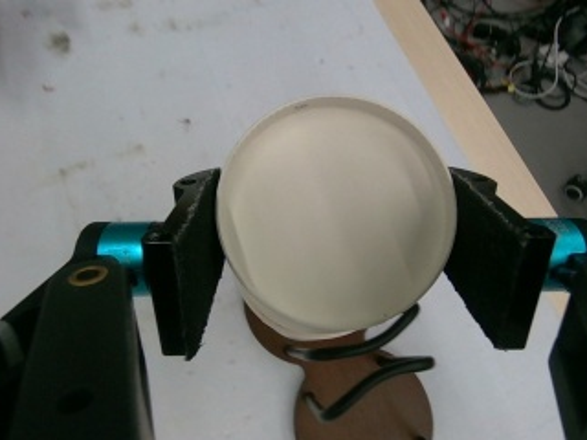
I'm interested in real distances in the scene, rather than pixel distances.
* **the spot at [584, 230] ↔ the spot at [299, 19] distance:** 43 cm
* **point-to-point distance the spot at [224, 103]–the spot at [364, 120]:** 32 cm
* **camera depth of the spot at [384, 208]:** 10 cm
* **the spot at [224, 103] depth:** 39 cm
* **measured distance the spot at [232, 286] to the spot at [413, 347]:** 16 cm
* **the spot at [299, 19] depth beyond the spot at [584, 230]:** 36 cm
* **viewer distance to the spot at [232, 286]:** 33 cm
